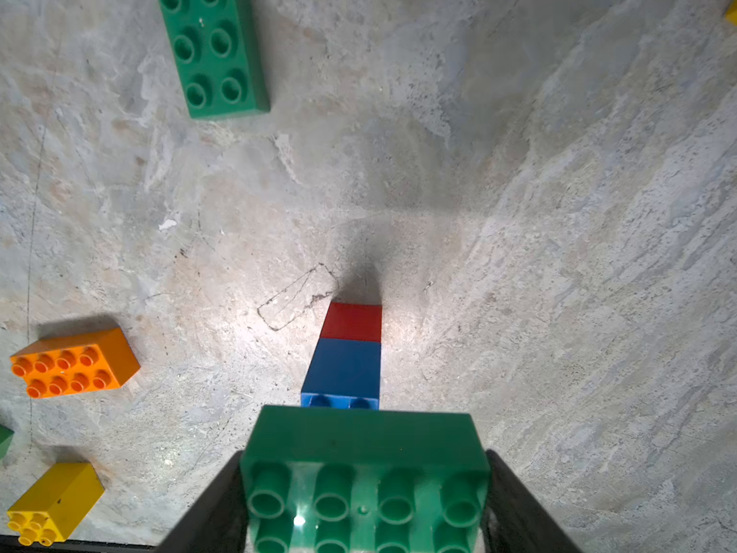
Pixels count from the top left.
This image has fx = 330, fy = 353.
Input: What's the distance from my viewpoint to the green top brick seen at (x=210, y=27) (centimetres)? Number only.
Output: 13.6
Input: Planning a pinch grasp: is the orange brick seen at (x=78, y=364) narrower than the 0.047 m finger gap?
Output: Yes
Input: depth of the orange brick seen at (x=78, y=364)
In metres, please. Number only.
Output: 0.205
